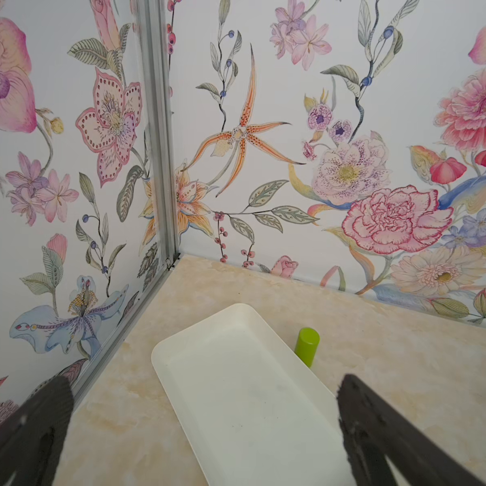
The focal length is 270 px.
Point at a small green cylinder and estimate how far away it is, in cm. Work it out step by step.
Pixel: (306, 346)
Endpoints: (301, 360), (312, 329)
Size in pixels = sqrt((312 - 301)**2 + (360 - 329)**2) = 33 px
Real size ~ 4.7 cm
Distance from the camera = focal length * real size / size in pixels = 270 * 4.7 / 33 = 38.5 cm
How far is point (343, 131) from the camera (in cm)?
45.1
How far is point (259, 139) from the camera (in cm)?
50.2
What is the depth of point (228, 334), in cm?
47.7
